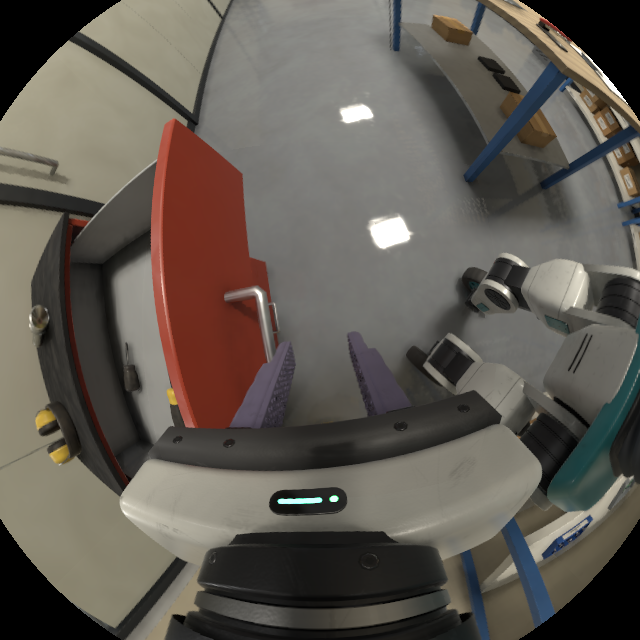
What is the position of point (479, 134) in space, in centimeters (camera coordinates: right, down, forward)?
(85.9, -99.9, 70.8)

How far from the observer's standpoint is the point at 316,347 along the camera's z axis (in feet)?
3.302

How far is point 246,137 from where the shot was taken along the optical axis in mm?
951

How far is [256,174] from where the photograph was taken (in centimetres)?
96.7

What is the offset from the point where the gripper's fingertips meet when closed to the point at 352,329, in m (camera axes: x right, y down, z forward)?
(0.139, 0.014, 0.760)

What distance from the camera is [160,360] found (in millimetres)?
310

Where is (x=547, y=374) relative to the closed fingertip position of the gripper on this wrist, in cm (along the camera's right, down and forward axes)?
(36.7, 6.2, 2.0)

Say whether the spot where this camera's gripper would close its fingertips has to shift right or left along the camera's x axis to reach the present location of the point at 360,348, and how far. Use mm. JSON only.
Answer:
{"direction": "right", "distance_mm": 28}

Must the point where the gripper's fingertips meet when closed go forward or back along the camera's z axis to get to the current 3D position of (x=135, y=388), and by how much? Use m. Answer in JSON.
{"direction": "forward", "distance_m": 0.104}

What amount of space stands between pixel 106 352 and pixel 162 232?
0.419 m

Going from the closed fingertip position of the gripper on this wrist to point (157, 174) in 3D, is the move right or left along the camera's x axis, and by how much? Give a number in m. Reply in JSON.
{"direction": "left", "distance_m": 0.137}

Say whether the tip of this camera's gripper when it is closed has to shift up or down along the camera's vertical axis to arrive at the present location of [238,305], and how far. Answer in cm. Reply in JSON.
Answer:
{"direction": "up", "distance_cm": 4.2}

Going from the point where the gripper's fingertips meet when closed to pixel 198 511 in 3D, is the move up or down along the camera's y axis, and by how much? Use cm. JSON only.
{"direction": "down", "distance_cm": 2.3}

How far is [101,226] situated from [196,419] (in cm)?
32.4

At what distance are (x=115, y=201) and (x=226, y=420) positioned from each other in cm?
29.6

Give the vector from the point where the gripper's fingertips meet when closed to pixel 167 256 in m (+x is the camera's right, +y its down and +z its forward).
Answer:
(-0.114, -0.074, -0.068)

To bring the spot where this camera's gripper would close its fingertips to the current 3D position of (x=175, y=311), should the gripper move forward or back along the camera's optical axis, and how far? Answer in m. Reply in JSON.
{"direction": "back", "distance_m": 0.062}

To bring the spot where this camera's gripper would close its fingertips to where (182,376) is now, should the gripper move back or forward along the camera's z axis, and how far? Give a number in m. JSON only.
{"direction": "back", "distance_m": 0.065}

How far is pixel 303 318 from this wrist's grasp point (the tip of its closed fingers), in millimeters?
800

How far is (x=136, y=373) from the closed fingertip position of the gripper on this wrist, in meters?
0.374
